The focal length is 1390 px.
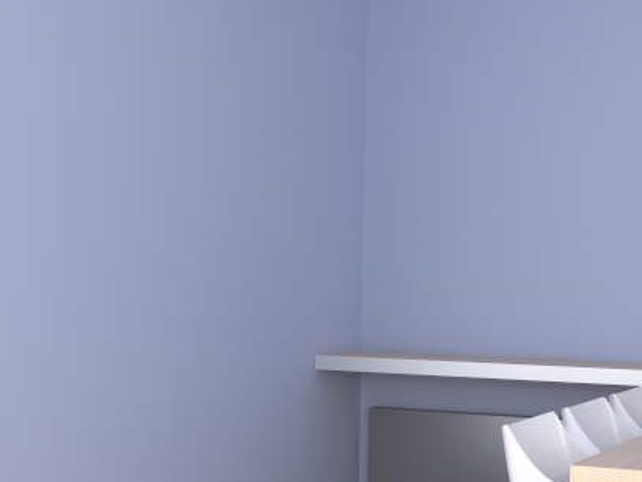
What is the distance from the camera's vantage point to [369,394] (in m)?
6.37

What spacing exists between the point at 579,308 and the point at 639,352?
12.6 inches

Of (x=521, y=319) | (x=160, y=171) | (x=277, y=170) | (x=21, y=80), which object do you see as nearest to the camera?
(x=21, y=80)

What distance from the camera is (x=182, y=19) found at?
5.06 m

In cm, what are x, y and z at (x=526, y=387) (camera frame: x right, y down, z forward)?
(90, 64, 603)

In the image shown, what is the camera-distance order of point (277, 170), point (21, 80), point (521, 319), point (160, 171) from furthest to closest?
point (521, 319)
point (277, 170)
point (160, 171)
point (21, 80)

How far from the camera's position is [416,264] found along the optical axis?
6285 mm

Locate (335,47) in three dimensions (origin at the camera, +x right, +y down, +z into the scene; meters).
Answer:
(0.06, -0.84, 6.14)

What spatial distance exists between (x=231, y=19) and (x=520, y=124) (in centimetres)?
144

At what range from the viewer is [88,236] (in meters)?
4.56

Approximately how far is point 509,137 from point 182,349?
6.20 ft

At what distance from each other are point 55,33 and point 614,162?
2.55 m

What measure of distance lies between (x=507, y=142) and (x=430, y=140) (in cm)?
37

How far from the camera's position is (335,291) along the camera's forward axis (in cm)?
615

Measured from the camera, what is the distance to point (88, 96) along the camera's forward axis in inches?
179

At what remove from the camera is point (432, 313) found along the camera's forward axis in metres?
6.24

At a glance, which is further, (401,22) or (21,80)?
(401,22)

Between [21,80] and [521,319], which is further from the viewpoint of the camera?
[521,319]

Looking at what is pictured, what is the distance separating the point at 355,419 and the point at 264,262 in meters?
1.12

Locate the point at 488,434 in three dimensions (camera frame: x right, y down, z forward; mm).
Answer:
(734, 843, 6018)

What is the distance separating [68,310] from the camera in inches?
176

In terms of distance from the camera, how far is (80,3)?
452 centimetres

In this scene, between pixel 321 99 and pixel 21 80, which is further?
pixel 321 99
